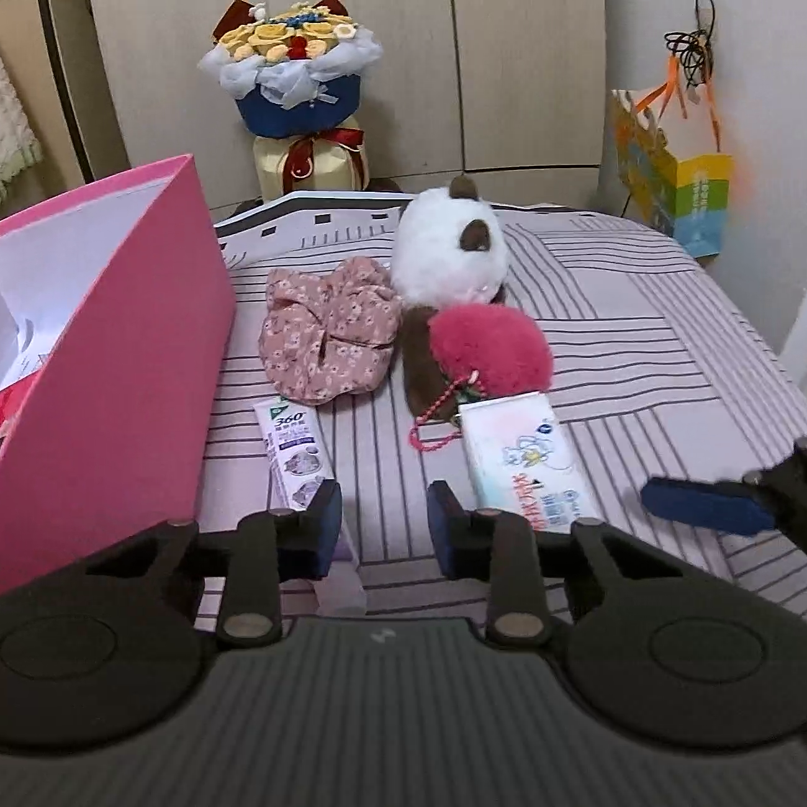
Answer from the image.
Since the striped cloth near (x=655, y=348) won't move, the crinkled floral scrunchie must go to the right in the image to meet it.
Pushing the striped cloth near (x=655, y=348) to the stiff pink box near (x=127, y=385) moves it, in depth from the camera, closer
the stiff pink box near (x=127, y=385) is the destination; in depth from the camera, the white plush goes closer
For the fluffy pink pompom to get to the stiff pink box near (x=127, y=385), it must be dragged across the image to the left.
